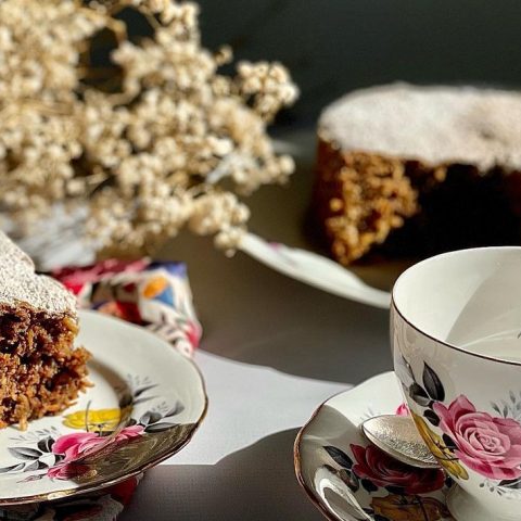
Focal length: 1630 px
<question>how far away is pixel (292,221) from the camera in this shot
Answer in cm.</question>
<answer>roughly 79.3 cm</answer>
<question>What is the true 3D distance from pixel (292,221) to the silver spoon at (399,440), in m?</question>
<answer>roughly 0.240 m</answer>
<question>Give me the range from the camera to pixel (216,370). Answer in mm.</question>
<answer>roughly 676 mm</answer>
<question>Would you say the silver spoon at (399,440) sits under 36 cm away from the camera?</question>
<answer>no</answer>
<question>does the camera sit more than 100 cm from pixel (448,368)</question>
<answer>no</answer>
